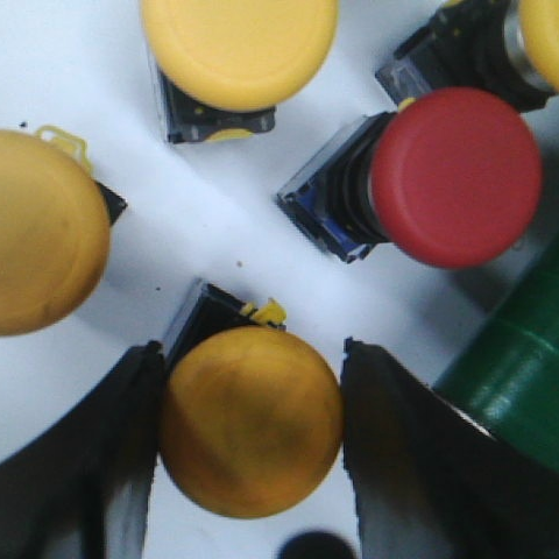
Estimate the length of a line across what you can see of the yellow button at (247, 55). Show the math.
True size ≈ 3.3 cm
Edges: (155, 55), (325, 55)
Apparent size = 325 − 155 = 170 px
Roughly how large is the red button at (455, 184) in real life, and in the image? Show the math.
True size ≈ 3.8 cm
Edges: (455, 87), (455, 267)
Apparent size = 267 − 87 = 180 px
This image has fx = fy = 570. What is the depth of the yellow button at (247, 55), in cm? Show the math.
Distance = focal length × true size ÷ apparent size = 570 × 3.3 ÷ 170 = 11.1 cm
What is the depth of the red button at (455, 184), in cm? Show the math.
Distance = focal length × true size ÷ apparent size = 570 × 3.8 ÷ 180 = 12.0 cm
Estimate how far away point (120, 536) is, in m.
0.09
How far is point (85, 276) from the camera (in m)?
0.11
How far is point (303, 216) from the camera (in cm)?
17.7
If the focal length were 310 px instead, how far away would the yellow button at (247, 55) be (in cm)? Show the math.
Distance = focal length × true size ÷ apparent size = 310 × 3.3 ÷ 170 = 6.0 cm
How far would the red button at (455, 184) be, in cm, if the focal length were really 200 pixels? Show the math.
Distance = focal length × true size ÷ apparent size = 200 × 3.8 ÷ 180 = 4.2 cm
